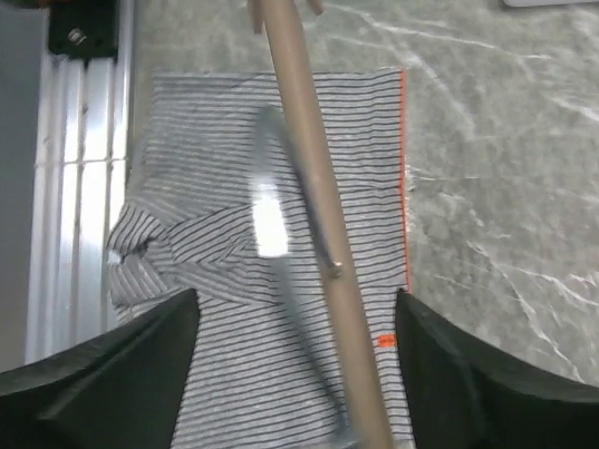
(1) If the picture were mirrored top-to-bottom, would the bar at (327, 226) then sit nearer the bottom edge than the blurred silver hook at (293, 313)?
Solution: Yes
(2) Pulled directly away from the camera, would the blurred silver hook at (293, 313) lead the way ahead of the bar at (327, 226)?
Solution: Yes
